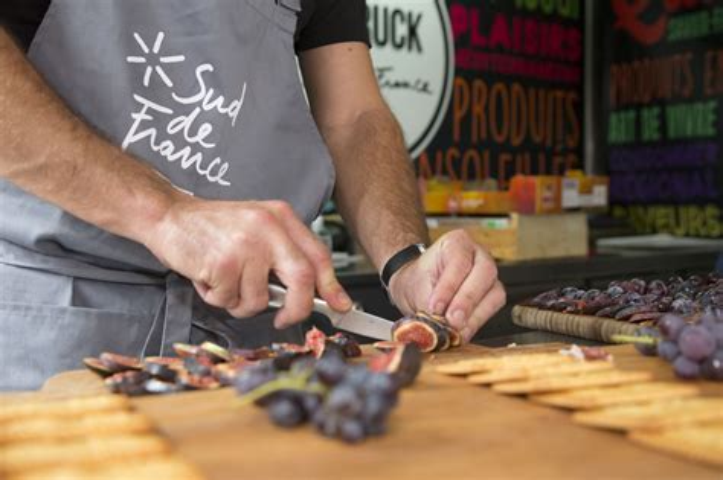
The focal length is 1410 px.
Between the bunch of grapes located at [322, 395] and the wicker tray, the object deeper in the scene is the wicker tray.
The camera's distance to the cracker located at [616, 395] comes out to 3.4 feet.
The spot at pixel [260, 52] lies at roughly 4.9 feet from the camera.
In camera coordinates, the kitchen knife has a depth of 4.4 feet.
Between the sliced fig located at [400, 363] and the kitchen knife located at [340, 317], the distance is 0.9 feet.
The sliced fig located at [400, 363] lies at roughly 3.6 feet from the camera.
